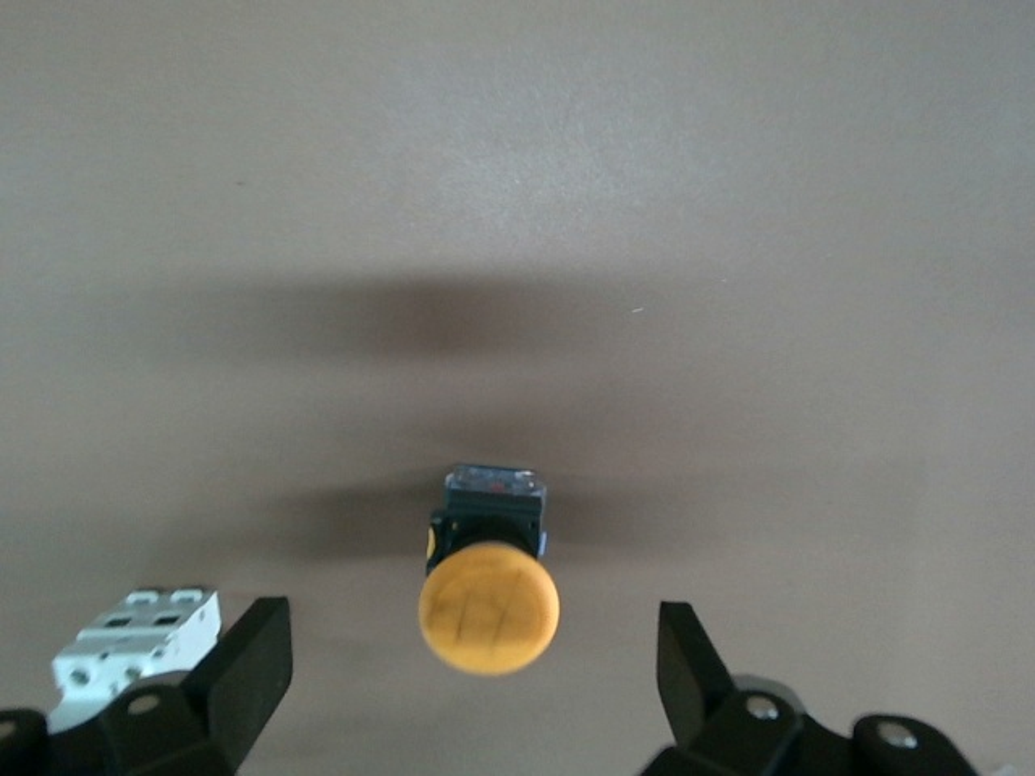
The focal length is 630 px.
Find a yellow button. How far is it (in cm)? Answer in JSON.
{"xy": [490, 605], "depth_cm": 16.8}
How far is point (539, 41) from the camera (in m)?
0.208
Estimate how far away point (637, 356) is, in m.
0.234
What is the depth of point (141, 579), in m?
0.244
